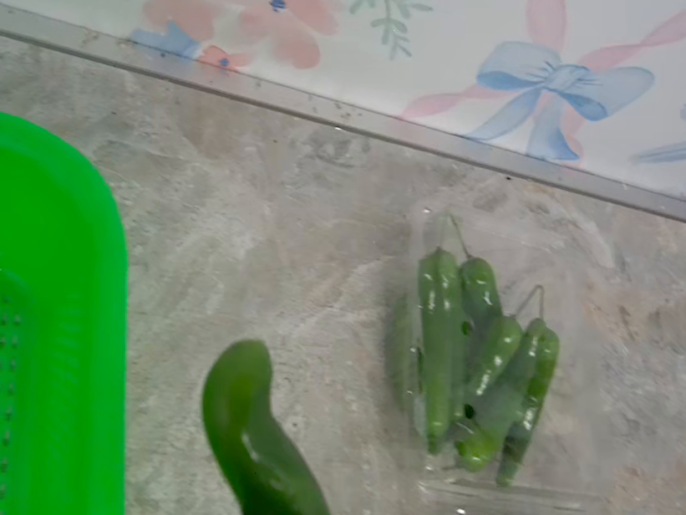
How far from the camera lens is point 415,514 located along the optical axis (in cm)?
36.0

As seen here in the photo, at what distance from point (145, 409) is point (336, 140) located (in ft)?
0.751

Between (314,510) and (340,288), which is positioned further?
(340,288)

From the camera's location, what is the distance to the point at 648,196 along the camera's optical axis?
57.7 cm

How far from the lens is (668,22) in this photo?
0.418 metres

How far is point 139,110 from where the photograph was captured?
36.9cm

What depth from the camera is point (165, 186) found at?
359mm

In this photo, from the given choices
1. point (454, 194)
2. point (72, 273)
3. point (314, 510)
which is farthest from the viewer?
point (454, 194)

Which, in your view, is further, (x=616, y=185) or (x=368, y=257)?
(x=616, y=185)

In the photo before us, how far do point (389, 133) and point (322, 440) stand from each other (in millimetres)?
234

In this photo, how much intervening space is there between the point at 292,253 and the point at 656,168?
15.95 inches

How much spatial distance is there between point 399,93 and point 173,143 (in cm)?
20.0

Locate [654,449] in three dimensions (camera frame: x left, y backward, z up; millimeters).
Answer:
(-232, -455, -134)

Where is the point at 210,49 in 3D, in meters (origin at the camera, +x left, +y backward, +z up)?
(0.104, -0.418, 0.150)

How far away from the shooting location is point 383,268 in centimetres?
41.0

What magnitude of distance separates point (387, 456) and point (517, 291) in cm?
16.5

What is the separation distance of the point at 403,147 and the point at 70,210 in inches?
11.09

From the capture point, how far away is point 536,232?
48.4cm

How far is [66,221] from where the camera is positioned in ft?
0.822

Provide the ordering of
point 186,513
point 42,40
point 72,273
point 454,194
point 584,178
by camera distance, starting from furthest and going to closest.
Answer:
point 584,178
point 454,194
point 42,40
point 186,513
point 72,273

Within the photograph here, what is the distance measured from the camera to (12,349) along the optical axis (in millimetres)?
289

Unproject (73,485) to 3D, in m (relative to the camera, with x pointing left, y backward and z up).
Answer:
(0.107, -0.217, -0.084)
